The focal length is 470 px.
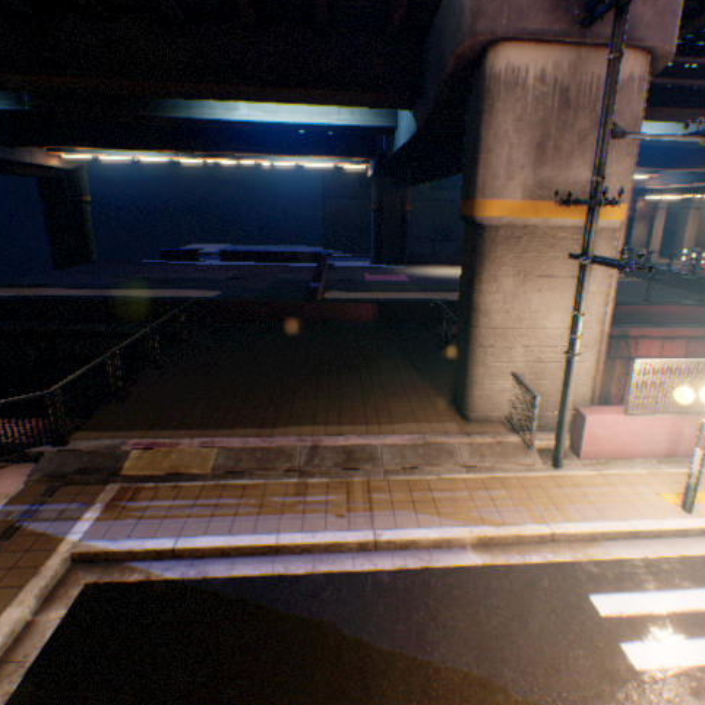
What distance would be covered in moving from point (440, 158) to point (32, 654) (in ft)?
54.2

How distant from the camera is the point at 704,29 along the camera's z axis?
11.0 metres

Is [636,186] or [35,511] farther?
[636,186]

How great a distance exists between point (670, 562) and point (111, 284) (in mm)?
29341

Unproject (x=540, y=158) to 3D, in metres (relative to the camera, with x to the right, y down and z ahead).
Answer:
(3.75, -3.86, 8.96)

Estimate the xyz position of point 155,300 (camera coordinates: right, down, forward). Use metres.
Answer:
(-7.74, -2.10, 19.12)

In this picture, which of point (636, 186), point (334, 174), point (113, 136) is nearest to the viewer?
point (113, 136)

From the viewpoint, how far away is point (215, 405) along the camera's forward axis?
11.6 meters

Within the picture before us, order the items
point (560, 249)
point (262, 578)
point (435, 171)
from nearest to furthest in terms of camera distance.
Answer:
point (262, 578) < point (560, 249) < point (435, 171)

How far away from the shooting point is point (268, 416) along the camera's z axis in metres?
11.1

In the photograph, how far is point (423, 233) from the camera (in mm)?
50096

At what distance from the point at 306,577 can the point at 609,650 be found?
13.1 ft

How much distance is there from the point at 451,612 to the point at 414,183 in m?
25.8

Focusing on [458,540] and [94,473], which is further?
[94,473]

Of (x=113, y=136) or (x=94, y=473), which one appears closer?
(x=94, y=473)

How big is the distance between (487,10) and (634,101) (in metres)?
3.37

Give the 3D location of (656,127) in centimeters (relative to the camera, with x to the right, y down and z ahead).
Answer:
(1214, -898, 1766)

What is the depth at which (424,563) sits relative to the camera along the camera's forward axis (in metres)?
7.01

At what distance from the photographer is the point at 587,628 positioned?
5.89 meters

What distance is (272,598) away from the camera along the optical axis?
6.48 meters

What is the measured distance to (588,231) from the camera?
25.3 ft

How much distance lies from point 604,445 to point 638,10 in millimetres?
8289

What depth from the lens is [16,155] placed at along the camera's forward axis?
97.4ft
